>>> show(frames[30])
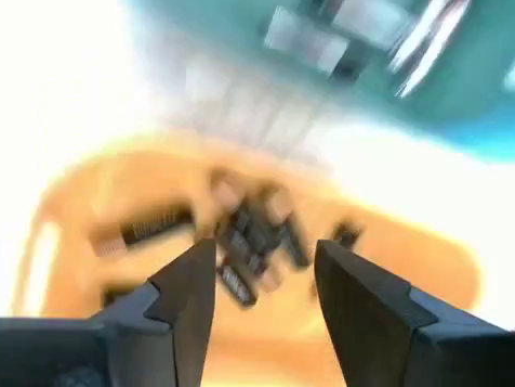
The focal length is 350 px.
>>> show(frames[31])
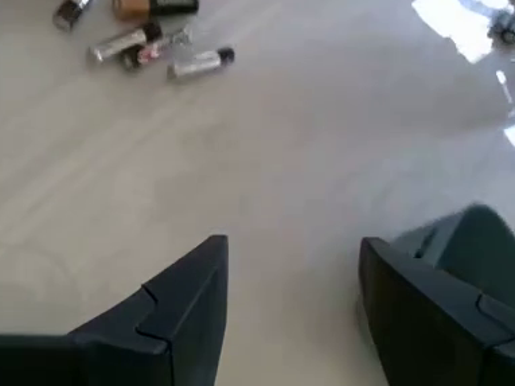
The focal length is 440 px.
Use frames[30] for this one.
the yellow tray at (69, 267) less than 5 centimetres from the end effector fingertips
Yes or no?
No.
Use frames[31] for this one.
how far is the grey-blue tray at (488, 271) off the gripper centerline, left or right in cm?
15.3 right
